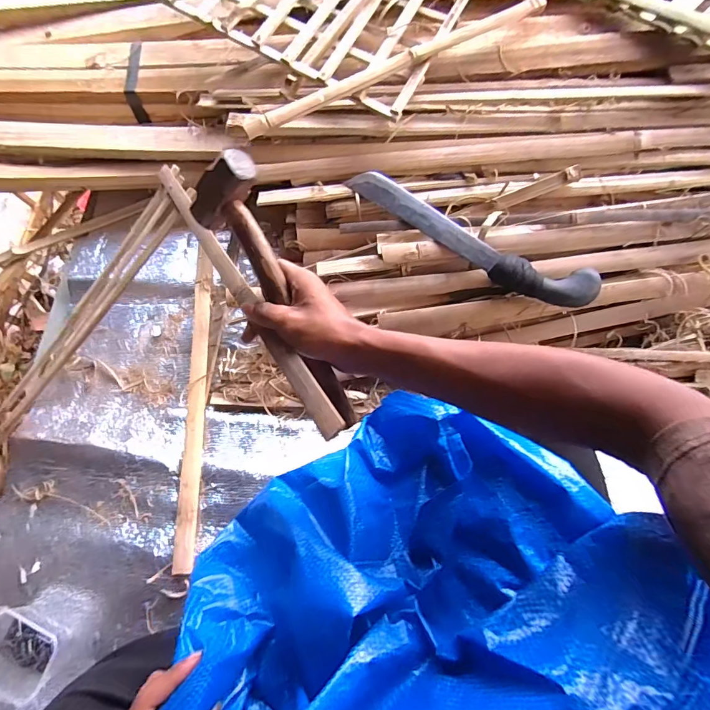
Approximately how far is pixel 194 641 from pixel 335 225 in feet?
1.858

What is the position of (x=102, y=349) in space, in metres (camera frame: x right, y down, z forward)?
(-0.444, -0.011, 0.674)

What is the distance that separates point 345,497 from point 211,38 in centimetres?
78.5

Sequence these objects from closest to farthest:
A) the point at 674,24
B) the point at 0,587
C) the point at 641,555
1. the point at 641,555
2. the point at 0,587
3. the point at 674,24

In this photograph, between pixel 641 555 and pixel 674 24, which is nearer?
pixel 641 555

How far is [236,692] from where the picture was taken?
1.164ft

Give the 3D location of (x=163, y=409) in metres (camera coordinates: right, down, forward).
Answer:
(-0.315, 0.088, 0.640)

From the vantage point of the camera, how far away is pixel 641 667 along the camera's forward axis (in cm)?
27.4

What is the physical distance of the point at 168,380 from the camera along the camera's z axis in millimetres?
661

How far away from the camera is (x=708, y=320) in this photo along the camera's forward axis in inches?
23.38

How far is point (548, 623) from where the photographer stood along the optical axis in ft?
1.024

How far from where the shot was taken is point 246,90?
64.9 cm

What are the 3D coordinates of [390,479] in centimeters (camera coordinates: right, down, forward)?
(3.8, 13.6, 45.1)

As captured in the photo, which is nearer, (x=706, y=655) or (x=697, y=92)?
(x=706, y=655)

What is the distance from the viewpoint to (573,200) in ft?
2.050

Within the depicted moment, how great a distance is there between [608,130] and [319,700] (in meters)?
0.780

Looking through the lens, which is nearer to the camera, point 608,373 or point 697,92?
point 608,373

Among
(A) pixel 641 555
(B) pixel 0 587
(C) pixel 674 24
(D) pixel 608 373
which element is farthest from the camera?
(C) pixel 674 24

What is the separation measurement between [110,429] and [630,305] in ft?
2.655

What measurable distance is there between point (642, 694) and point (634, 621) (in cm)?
4.6

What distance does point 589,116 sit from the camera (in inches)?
24.69

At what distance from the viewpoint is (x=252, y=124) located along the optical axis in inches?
22.13

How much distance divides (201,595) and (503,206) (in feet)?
2.069
